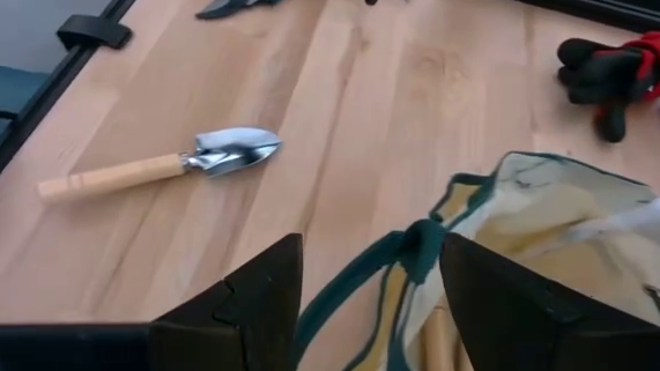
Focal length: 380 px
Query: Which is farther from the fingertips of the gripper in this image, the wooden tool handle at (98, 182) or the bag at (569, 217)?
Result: wooden tool handle
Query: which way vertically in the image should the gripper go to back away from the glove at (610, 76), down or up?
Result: down
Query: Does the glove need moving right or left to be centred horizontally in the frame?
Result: left
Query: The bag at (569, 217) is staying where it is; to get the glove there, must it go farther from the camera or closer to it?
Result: closer
